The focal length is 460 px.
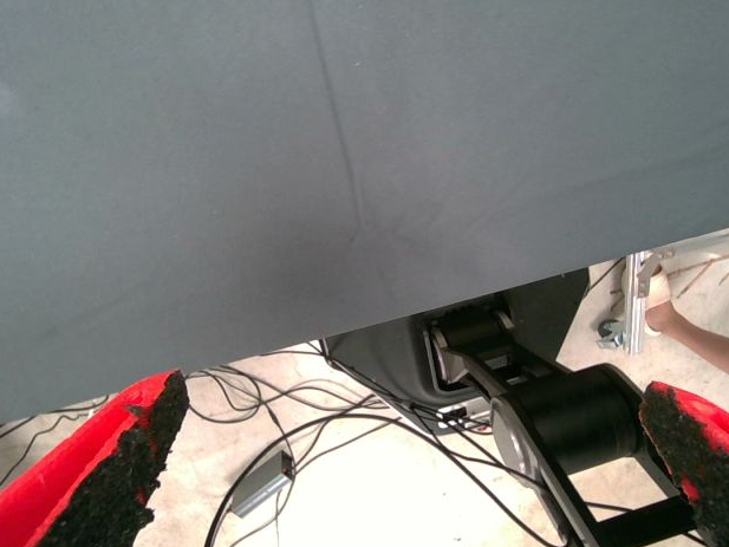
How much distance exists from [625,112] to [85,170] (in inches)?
13.55

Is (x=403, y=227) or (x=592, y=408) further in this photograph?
(x=592, y=408)

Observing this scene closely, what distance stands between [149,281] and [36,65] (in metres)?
0.131

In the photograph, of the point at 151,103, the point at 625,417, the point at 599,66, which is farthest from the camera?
the point at 625,417

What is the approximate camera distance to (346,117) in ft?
0.920

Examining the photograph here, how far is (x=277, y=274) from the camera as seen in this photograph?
312mm

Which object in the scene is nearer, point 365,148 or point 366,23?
point 366,23

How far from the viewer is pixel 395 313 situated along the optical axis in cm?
33.8

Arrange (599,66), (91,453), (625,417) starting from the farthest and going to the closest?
(625,417)
(599,66)
(91,453)

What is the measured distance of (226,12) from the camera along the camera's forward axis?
249 millimetres

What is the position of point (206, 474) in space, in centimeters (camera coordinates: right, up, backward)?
(-53.5, -67.9, -154.9)

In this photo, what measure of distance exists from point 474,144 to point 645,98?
124mm

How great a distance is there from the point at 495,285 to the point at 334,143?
0.158 metres

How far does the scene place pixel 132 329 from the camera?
12.15 inches

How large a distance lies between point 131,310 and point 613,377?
0.574m

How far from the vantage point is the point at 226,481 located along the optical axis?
1568 millimetres

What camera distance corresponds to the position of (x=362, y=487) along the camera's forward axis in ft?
5.078

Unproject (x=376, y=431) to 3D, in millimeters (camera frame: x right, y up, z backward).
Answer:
(38, -510, -1475)

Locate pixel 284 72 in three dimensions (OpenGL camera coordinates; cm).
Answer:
(-4.6, 11.4, -26.5)

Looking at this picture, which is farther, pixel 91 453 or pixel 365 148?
pixel 365 148

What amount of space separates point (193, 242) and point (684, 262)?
1565 millimetres

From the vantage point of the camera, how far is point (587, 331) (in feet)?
4.751

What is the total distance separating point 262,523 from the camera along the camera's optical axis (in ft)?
5.056
